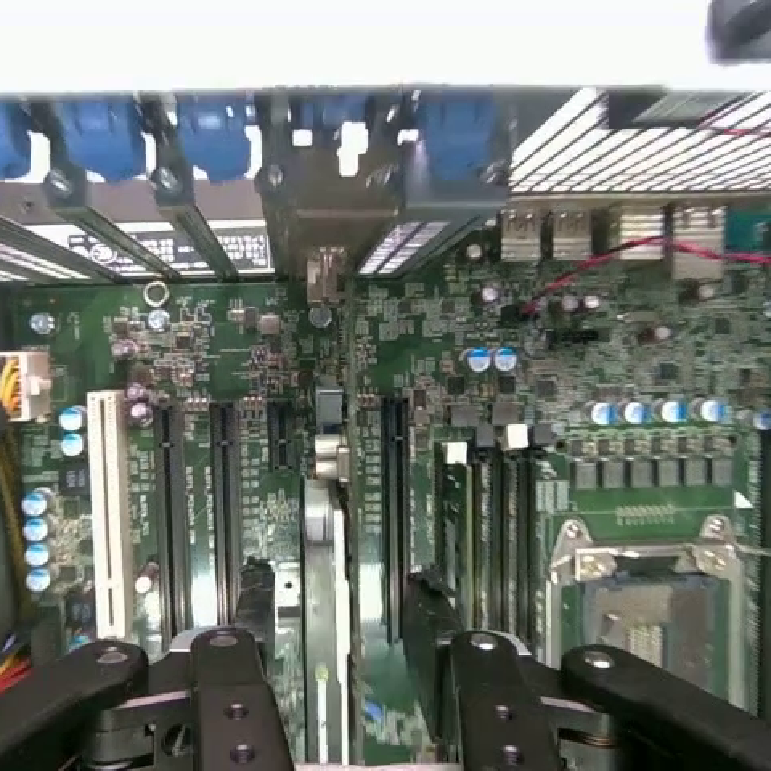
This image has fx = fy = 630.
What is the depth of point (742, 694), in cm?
23.8
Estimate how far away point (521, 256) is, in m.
0.215
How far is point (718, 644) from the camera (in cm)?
23.8
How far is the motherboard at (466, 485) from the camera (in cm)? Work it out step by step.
Physical size ≈ 27.2 cm
Edges: (24, 509), (762, 469)
Size in the image = sqrt((762 - 24)^2 + (509 - 469)^2) = 739 px
Depth = focal length * physical size / size in the image = 630 * 27.2 / 739 = 23.2 cm
